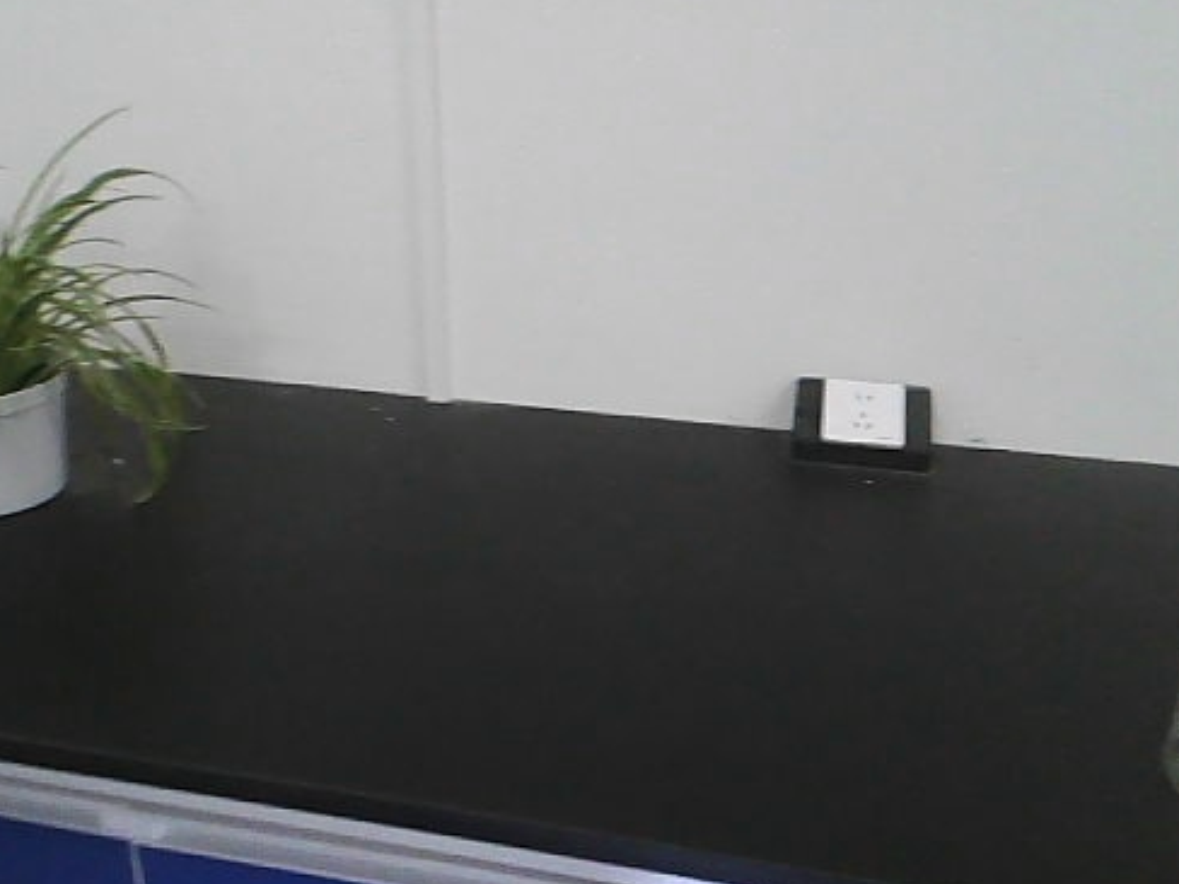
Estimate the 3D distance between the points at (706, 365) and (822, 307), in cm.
14.3
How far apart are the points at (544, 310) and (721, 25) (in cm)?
36.0
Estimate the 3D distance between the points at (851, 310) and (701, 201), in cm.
20.4
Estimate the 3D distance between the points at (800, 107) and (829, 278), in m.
0.184
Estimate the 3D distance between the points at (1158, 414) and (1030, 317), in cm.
17.4
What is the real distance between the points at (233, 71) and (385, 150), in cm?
20.2
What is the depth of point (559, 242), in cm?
135.2
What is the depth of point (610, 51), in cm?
125.2
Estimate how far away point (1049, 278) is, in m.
1.269
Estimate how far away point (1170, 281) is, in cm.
123.3
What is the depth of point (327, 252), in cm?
140.9
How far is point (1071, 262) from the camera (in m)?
1.253
